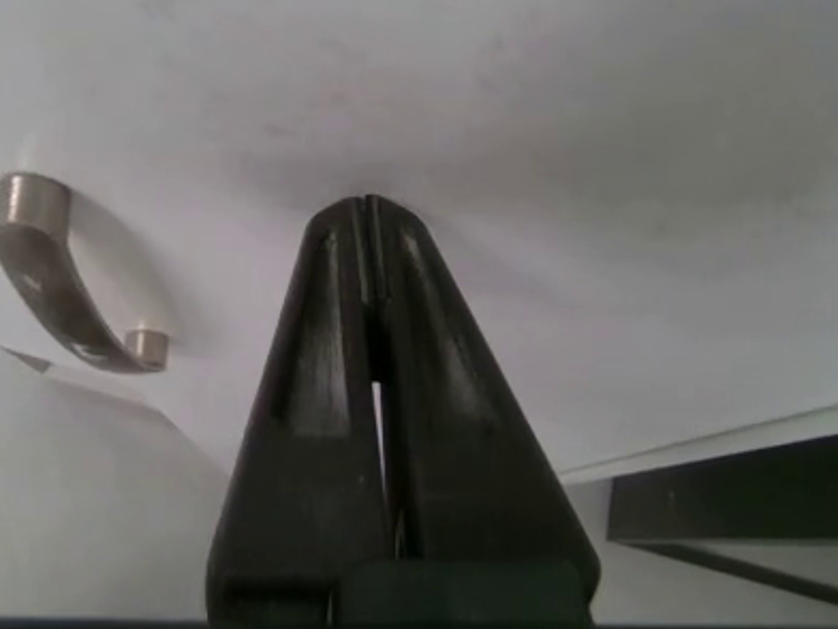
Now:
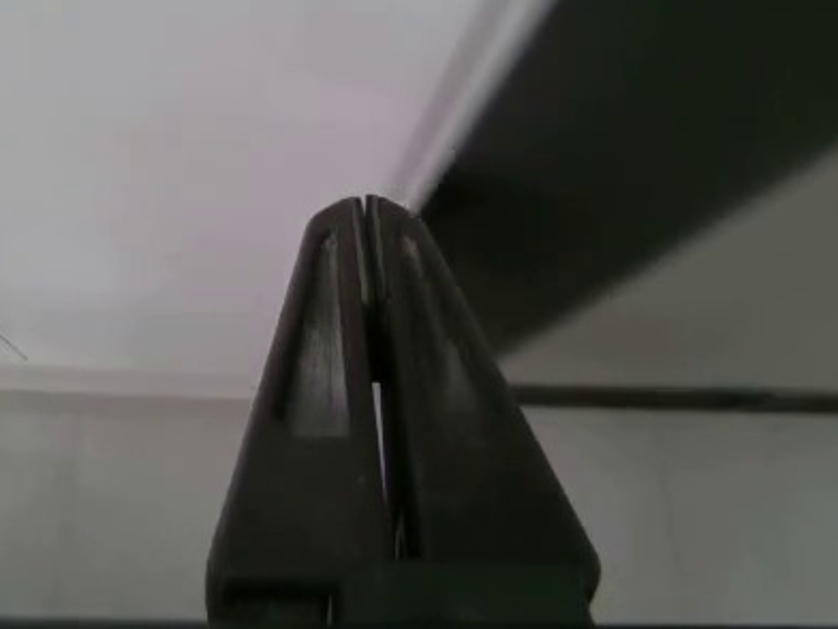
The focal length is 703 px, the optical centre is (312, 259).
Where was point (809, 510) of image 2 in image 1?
out of view
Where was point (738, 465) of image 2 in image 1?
out of view
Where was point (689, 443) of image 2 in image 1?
out of view
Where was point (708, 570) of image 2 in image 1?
out of view
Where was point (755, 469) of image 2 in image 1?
out of view
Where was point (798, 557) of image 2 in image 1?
out of view
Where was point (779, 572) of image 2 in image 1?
out of view
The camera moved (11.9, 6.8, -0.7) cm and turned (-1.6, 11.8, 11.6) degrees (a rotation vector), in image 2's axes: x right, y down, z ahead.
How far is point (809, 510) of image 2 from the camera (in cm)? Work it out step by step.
Same point in image 1: out of view, so can't triangulate
Depth by eye ~ 95.1 cm
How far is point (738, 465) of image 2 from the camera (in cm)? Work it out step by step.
Same point in image 1: out of view, so can't triangulate
Depth by eye ~ 95.7 cm
